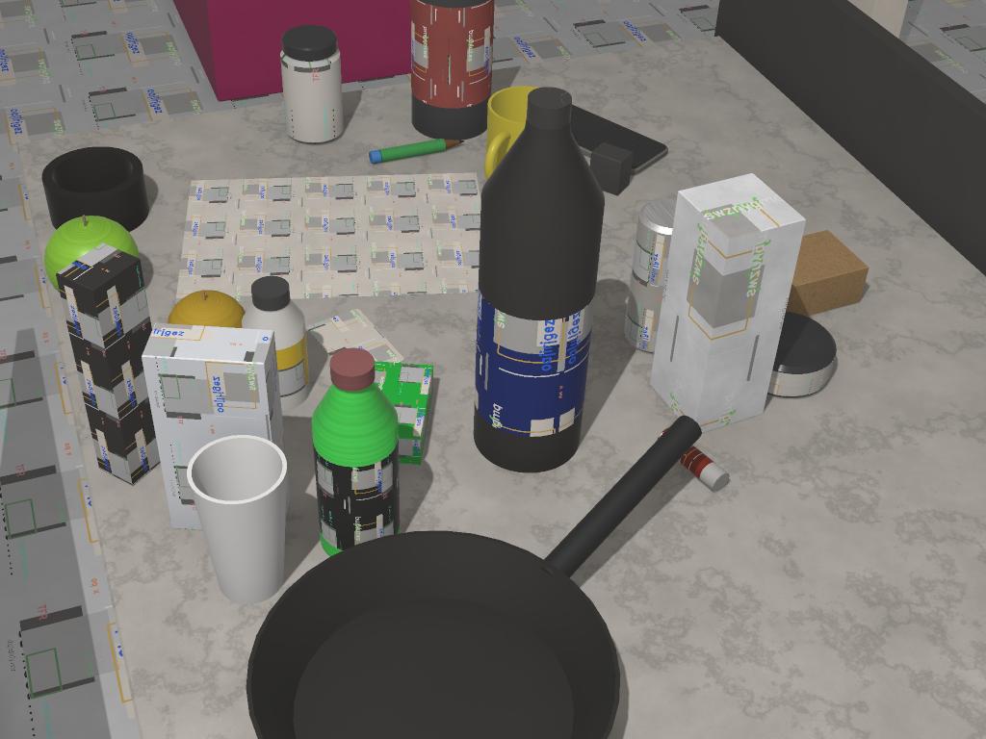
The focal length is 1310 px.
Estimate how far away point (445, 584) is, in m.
0.943
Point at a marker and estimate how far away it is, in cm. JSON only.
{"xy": [411, 150], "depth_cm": 140.2}
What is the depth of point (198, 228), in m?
1.295
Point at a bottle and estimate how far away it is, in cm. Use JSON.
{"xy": [355, 456], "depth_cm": 89.7}
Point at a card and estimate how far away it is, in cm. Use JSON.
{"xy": [353, 336], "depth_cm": 117.4}
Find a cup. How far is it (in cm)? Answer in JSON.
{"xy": [246, 523], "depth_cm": 87.5}
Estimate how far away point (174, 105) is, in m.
3.264
